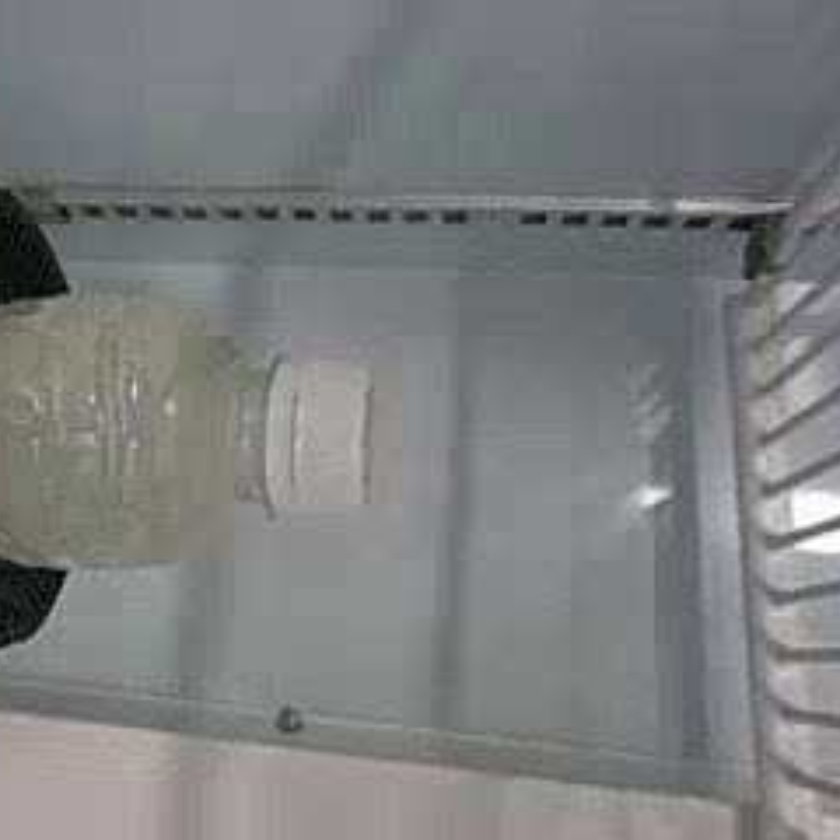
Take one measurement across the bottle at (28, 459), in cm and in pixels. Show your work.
Real size ~ 4.9 cm
Edge pixels: (28, 302), (28, 561)
Apparent size = 561 - 302 = 259 px
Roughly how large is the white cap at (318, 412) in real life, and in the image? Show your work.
Real size ~ 2.8 cm
Edge pixels: (318, 358), (318, 509)
Apparent size = 509 - 358 = 151 px
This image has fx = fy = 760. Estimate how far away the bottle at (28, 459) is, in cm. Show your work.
Distance from the camera = focal length * real size / apparent size = 760 * 4.9 / 259 = 14.4 cm
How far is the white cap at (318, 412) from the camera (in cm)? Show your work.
Distance from the camera = focal length * real size / apparent size = 760 * 2.8 / 151 = 14.1 cm
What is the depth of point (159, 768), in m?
0.26
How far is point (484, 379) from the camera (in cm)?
30.1
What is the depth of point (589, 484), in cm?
28.5
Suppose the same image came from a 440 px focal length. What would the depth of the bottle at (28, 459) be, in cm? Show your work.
Distance from the camera = focal length * real size / apparent size = 440 * 4.9 / 259 = 8.3 cm
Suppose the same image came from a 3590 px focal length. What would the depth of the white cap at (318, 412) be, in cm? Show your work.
Distance from the camera = focal length * real size / apparent size = 3590 * 2.8 / 151 = 66.6 cm
